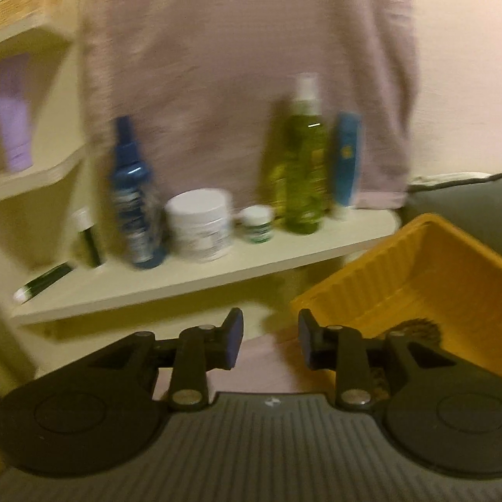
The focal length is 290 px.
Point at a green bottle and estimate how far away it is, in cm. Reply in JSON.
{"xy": [306, 134], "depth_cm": 28.3}
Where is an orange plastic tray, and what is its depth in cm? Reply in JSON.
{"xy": [430, 270], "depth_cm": 33.3}
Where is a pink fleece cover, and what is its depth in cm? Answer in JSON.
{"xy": [202, 73], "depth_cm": 24.4}
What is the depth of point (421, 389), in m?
0.058
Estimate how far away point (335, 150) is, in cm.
34.0
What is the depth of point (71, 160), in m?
0.204
